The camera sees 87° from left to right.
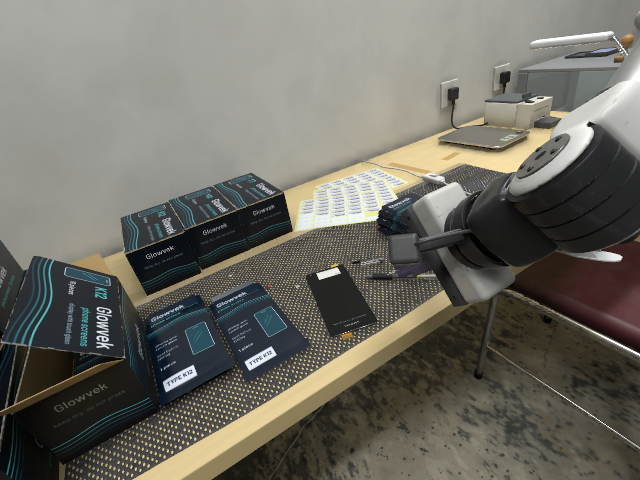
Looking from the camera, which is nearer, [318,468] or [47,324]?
[47,324]

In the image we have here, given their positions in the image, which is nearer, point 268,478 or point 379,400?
point 268,478

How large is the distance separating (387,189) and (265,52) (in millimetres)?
452

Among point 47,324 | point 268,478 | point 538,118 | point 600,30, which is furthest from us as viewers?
point 600,30

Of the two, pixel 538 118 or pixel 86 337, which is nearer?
pixel 86 337

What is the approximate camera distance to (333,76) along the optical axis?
0.948 metres

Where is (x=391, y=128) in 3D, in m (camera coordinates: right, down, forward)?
(0.235, -0.367, 1.118)

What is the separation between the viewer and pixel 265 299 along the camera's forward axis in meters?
0.553

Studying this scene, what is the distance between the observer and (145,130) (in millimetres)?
764

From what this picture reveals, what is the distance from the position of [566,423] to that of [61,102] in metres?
1.540

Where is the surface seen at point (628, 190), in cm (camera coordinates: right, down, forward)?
(17.6, -2.8, 19.4)

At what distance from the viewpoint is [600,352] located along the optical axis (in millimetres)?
1202

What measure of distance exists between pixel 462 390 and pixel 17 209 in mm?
1337

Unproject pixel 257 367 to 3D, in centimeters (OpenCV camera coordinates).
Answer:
(-8.1, 16.5, 44.0)

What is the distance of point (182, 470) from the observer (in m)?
0.347

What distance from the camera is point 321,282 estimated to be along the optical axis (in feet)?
1.874

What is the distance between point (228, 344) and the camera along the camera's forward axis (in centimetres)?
48.3

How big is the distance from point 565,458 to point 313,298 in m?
0.951

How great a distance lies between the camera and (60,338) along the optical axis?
341 millimetres

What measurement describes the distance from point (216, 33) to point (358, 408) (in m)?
1.181

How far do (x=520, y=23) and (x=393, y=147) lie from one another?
27.28 inches

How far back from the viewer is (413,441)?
3.445 ft

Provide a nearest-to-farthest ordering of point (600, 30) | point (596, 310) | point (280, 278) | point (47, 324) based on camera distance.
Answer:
point (47, 324) < point (280, 278) < point (596, 310) < point (600, 30)
